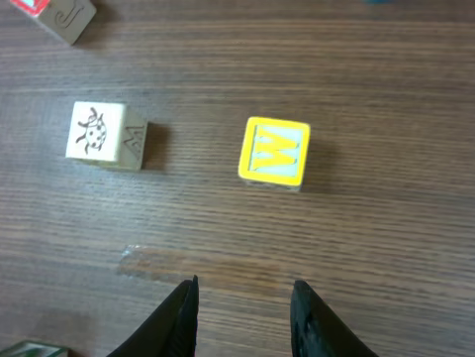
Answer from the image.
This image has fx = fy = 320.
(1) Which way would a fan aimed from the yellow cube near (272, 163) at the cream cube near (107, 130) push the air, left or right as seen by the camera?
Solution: left
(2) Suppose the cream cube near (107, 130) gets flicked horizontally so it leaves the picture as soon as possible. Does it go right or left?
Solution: left
